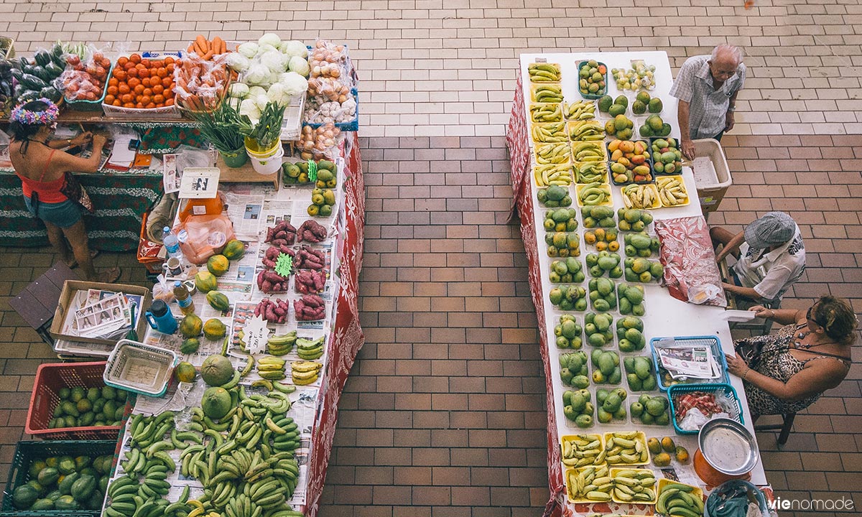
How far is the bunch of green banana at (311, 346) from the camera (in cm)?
518.4
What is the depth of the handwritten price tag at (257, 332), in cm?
517.2
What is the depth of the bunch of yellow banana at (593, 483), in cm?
465.2
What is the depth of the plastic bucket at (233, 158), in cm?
580.5
